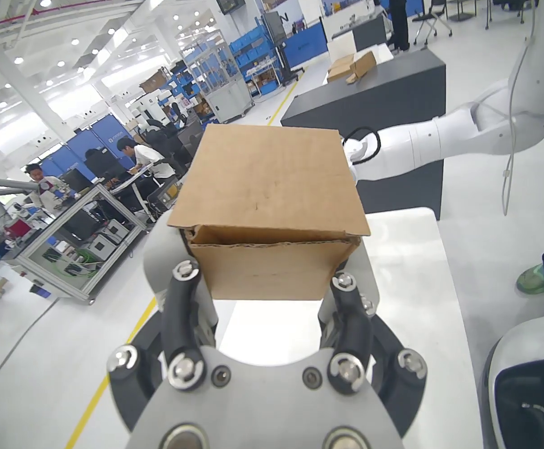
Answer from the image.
**How far into the scene is the surface at (109, 302), counting from the camera?
A: 4.52 m B: 2.28 m**
B

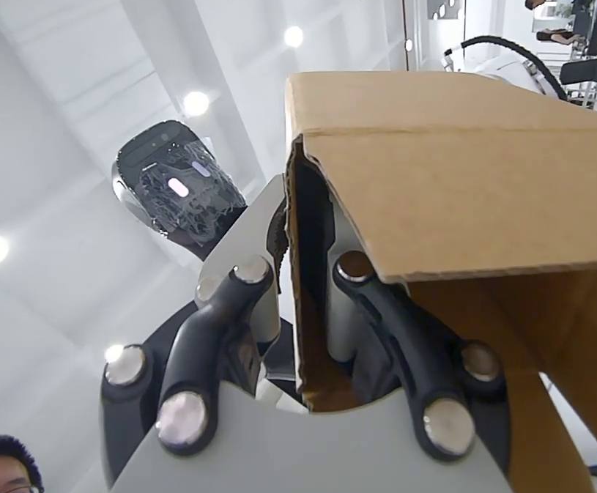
**How far into the scene is the surface at (358, 47), counting from the camera?
A: 5.02 m B: 8.70 m C: 1.67 m D: 2.90 m**
A

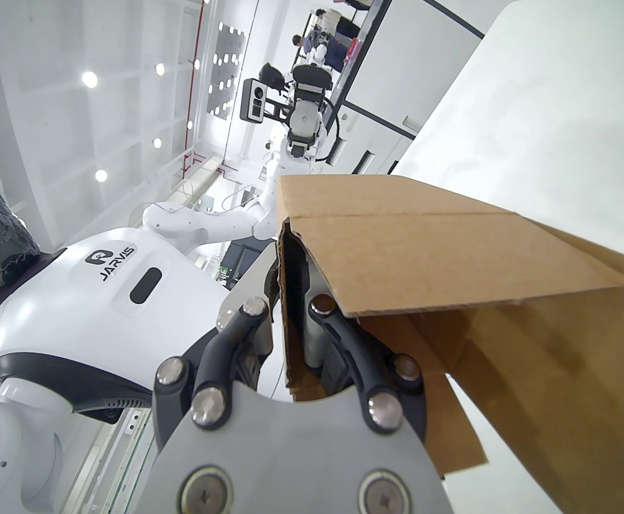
**How far into the scene is the surface at (544, 56), counting from the camera?
A: 0.34 m B: 0.65 m C: 1.25 m D: 2.40 m**
A

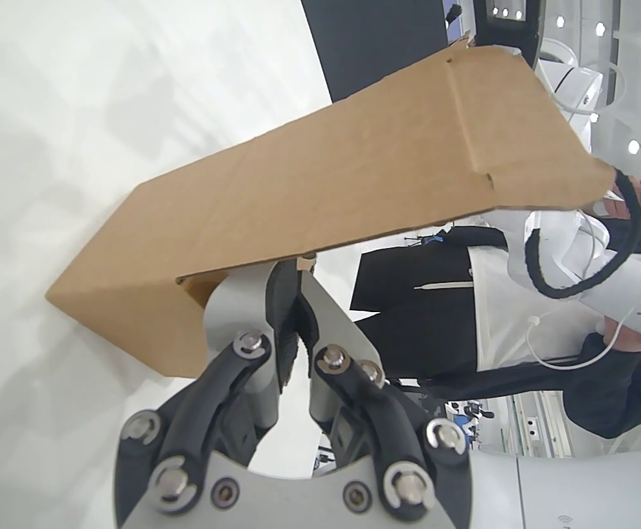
**How far into the scene is the carton seen at (337, 190), counting from the camera?
A: 0.09 m B: 0.06 m**
A

